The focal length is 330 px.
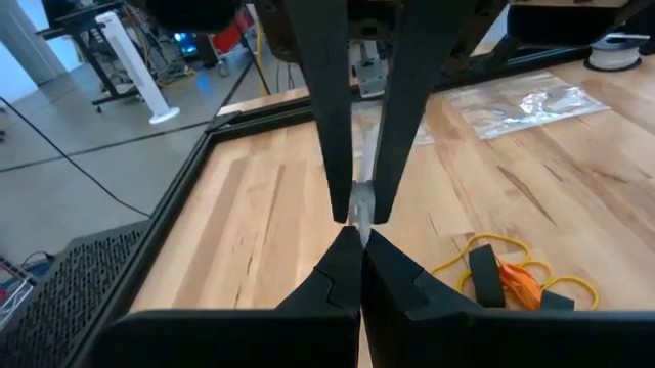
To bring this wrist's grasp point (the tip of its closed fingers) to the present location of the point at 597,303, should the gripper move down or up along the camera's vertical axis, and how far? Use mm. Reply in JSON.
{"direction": "down", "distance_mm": 65}

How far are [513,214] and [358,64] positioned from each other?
482mm

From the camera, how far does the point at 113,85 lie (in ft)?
11.836

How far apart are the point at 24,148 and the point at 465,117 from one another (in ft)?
15.128

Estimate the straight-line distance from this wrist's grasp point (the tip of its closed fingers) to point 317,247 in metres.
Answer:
0.245

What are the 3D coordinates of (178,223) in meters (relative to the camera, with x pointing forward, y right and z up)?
(0.448, -0.205, -0.049)

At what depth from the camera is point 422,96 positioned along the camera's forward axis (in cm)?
9.3

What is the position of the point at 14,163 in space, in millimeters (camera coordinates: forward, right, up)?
(3210, -3084, 236)

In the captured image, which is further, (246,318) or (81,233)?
(81,233)

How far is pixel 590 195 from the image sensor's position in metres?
0.314

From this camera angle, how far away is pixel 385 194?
0.348ft

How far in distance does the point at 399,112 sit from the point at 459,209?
0.908 ft

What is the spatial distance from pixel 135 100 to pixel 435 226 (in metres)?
4.476

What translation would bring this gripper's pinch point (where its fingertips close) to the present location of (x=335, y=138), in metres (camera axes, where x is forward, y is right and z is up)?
(-0.014, -0.009, 0.033)

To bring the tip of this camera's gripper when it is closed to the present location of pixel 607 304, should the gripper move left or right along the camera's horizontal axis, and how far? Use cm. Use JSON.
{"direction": "right", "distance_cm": 18.9}

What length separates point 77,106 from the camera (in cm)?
429.9

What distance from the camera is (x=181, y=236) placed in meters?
0.424

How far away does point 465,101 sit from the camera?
512 millimetres

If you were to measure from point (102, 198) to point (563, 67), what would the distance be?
2.523m

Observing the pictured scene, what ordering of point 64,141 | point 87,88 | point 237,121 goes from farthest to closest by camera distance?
point 87,88 > point 64,141 > point 237,121

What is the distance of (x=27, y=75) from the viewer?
447.3cm

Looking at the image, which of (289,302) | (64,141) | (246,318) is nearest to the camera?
(246,318)

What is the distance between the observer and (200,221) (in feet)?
1.443

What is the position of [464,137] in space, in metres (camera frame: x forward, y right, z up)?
(0.439, 0.178, 0.066)

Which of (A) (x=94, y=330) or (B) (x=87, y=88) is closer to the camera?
(A) (x=94, y=330)

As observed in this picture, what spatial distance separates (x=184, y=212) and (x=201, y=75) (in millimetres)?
4162

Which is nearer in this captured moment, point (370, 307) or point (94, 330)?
point (370, 307)
